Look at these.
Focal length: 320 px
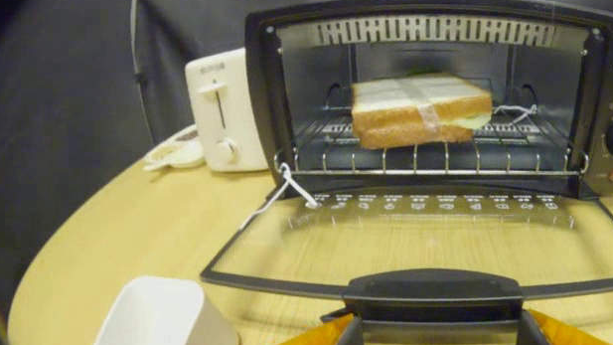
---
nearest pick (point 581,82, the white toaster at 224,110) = Point 581,82
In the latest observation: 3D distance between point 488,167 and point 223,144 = 280 millimetres
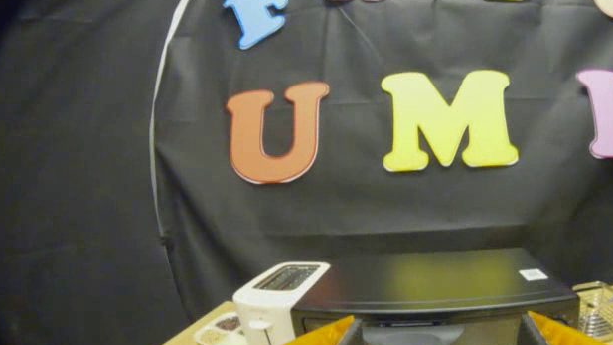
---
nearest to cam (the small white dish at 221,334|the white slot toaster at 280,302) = The white slot toaster
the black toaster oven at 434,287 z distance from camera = 336 millimetres
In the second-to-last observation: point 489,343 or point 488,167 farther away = Point 488,167
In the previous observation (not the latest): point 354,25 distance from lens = 214 millimetres
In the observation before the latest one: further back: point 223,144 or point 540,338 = Point 223,144
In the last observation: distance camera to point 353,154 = 800 millimetres
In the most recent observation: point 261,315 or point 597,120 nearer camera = Point 261,315
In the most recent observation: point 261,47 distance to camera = 945 millimetres
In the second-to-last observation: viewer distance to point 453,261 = 191 millimetres
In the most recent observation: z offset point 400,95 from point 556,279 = 523 millimetres
